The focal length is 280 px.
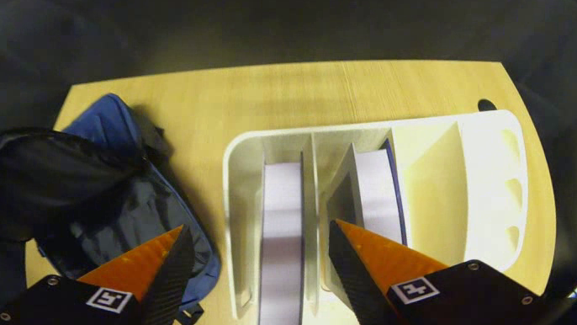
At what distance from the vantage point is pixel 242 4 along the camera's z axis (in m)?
0.33

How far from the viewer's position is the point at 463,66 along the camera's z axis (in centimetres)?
54.1

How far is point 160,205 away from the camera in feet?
1.13

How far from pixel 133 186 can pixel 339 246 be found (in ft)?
1.06

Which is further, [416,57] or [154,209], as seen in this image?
[416,57]

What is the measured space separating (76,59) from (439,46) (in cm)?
75.0

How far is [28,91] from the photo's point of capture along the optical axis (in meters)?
0.35

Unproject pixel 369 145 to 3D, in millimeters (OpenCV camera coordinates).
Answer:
(95, -20, 306)

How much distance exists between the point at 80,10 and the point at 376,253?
19.30 inches

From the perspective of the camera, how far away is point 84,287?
6.7cm

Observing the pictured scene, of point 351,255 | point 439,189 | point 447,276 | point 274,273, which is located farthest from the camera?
point 439,189

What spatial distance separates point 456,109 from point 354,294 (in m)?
0.55

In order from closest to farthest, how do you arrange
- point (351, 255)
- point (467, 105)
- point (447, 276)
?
point (447, 276)
point (351, 255)
point (467, 105)

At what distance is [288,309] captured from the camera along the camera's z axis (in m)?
0.17

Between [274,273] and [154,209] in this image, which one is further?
[154,209]

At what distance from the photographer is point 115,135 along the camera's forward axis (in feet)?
1.04

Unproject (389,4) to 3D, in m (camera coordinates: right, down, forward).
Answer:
(0.175, -0.274, 0.345)

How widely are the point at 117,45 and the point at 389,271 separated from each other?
52.2 cm

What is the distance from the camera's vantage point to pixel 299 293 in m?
0.17

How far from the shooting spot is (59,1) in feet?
0.71

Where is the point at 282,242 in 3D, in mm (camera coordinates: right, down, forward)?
(-3, 65, 186)

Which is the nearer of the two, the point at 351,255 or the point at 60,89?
the point at 351,255

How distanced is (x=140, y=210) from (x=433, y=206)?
0.42 meters
